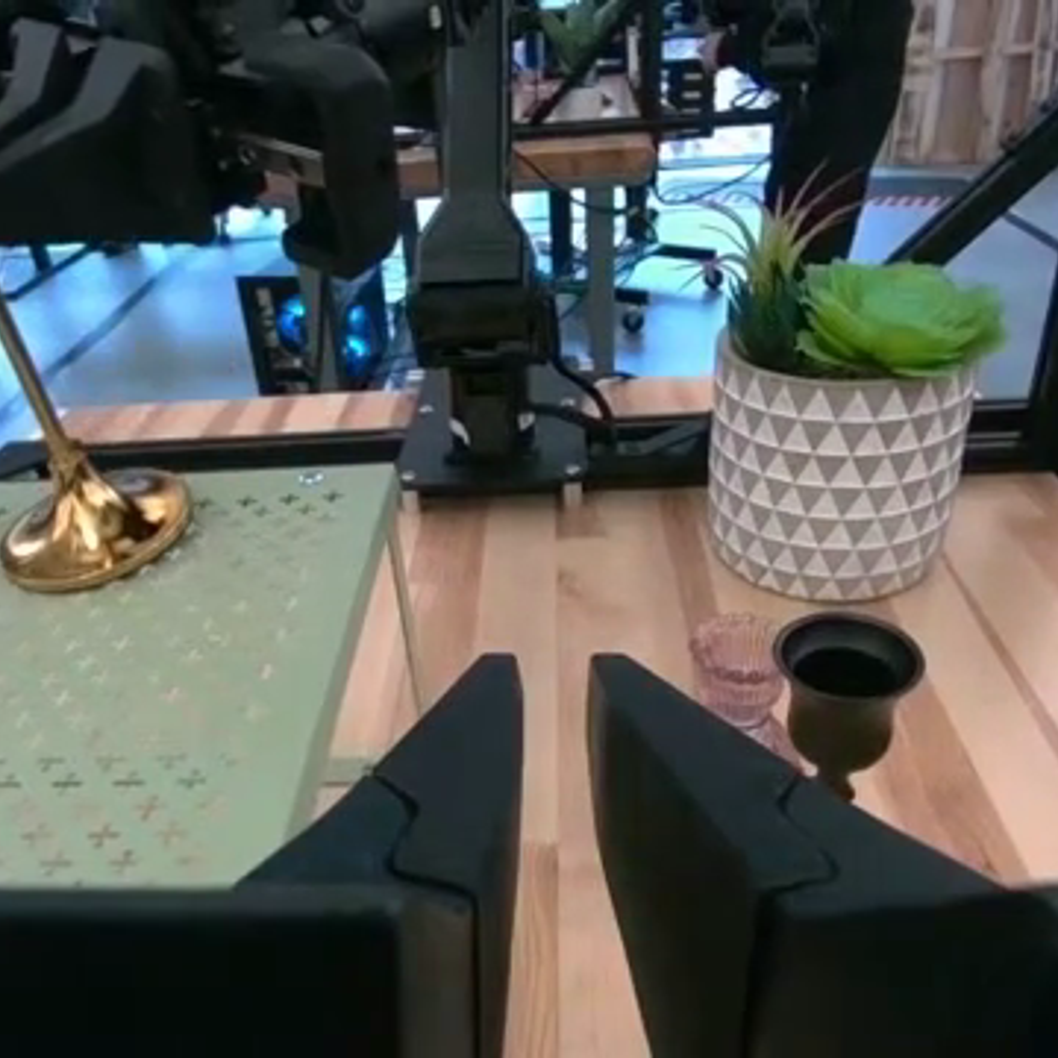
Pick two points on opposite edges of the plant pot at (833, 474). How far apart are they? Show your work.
True span ≈ 12.4 cm
Edges: (712, 458), (953, 493)
Span in pixels = √((953 - 712)² + (493 - 458)²) = 244 px
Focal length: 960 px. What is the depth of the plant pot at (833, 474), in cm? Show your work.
Depth = focal length · true span / span in pixels = 960 · 12.4 / 244 = 48.8 cm
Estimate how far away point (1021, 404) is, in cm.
63.3
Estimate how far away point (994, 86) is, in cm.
418.7
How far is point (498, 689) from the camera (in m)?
0.095
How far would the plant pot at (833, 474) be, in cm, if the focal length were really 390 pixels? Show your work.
Depth = focal length · true span / span in pixels = 390 · 12.4 / 244 = 19.8 cm
